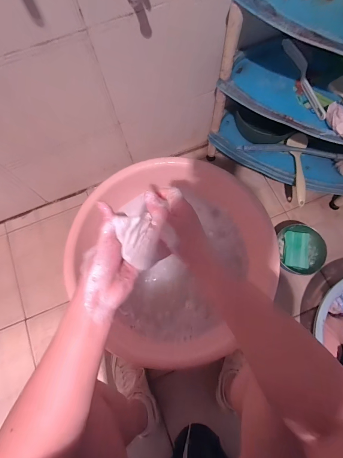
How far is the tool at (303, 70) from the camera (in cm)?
59.8
